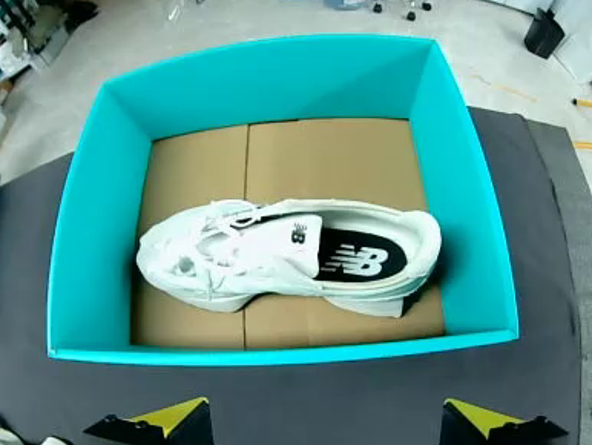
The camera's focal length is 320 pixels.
Could you check which is nearer to the camera, the surface at (396, 217) or the surface at (420, 332)? Tell me briefly.
The closer one is the surface at (396, 217).
I want to know how far the surface at (278, 83) is from the camera. I need it in meters. Tell me briefly.
Its depth is about 0.347 metres.
I'd like to know the distance between the surface at (582, 421) and the surface at (236, 433). I need it in meters. Tell me briefly.
About 0.446 metres, straight-line.
Tell me how far into the scene the surface at (506, 412) sits, measured from the camera. I need it in meters. Tell me briefly.
About 0.259 metres.
Which is the closer of the two, the surface at (236, 433) or the surface at (137, 128)? Tell me briefly.
The surface at (236, 433) is the nearer one.
What's the z-distance of the surface at (582, 421) from the camera? I need it in meters. Tell me briefly.
I'd say 0.232 metres.
